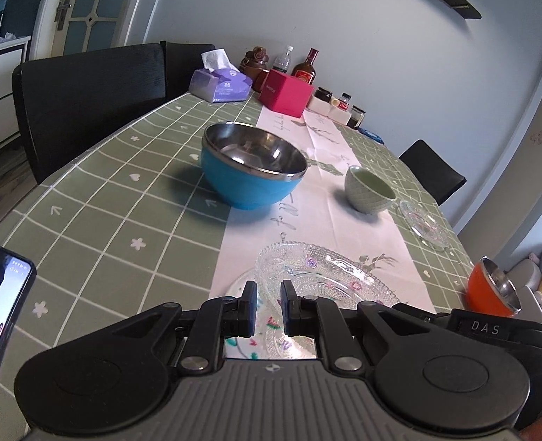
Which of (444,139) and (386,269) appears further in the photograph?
(444,139)

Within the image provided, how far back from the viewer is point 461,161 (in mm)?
1196

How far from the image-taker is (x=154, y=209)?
253 millimetres

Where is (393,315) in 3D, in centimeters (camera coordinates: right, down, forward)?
(4.5, 3.5, 8.3)

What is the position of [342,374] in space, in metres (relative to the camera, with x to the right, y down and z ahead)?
(0.018, 0.038, 0.056)

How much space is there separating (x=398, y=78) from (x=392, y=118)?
20.5cm

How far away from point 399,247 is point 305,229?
18.4 centimetres

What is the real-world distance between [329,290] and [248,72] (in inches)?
37.96

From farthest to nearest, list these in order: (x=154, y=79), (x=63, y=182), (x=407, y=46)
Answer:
(x=407, y=46) → (x=154, y=79) → (x=63, y=182)

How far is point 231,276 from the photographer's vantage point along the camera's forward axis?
0.23m

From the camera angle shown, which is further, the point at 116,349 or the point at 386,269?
the point at 386,269

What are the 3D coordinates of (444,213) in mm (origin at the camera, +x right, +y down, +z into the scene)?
(1107, -50, 1408)

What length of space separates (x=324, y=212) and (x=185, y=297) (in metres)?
0.25

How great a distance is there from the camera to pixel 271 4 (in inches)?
32.91

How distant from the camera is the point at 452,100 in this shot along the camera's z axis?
100.7 centimetres

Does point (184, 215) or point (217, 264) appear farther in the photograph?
point (184, 215)

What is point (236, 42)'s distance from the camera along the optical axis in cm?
94.3

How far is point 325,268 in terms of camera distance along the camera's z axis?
206 mm

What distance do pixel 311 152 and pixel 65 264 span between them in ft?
1.69

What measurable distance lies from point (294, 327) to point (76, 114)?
0.37 metres

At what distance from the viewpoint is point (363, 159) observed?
0.73 metres

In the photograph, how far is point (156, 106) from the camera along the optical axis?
52.6 centimetres

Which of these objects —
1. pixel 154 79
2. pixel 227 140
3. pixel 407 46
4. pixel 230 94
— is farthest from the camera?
pixel 407 46
